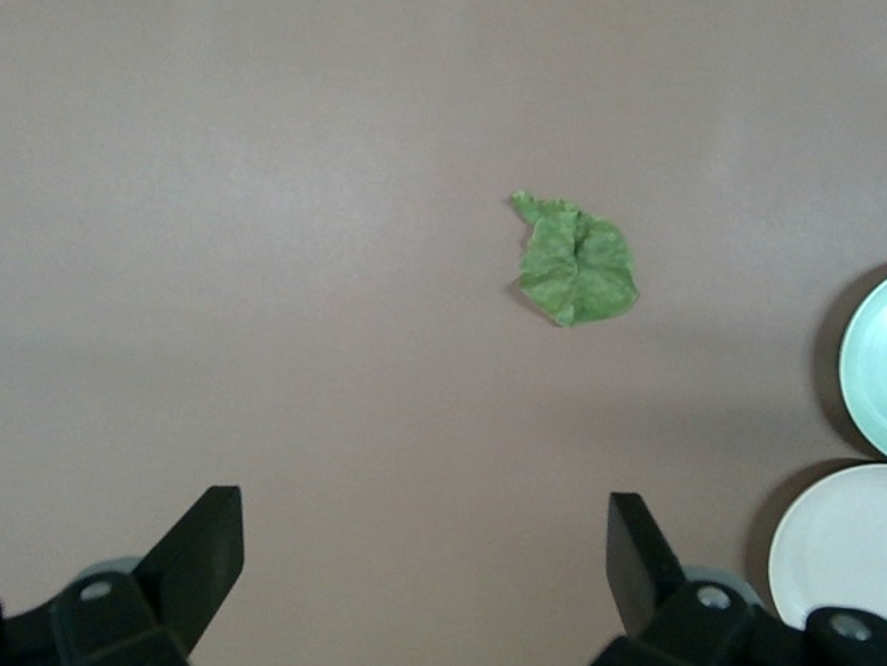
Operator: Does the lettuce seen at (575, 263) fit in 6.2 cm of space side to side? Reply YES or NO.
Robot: NO.
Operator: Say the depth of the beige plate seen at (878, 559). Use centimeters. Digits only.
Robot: 58.0
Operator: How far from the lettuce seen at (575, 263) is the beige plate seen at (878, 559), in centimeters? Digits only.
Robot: 39.9
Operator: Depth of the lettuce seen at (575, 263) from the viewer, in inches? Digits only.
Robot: 22.8
